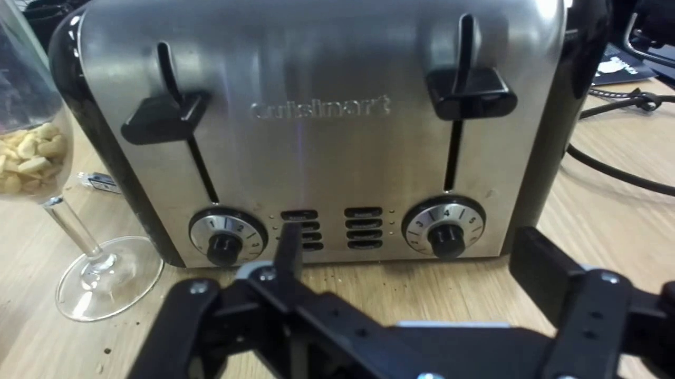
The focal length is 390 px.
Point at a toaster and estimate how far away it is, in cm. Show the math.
Pixel: (364, 119)
Opposite edges: (86, 133), (570, 133)
Apparent span = 570 − 86 = 484 px
Physical span ≈ 25.7 cm
Distance from the camera = focal length × physical span / apparent span = 390 × 25.7 / 484 = 20.7 cm
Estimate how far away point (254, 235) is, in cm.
24.7
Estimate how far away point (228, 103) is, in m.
0.192
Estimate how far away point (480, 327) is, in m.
0.097
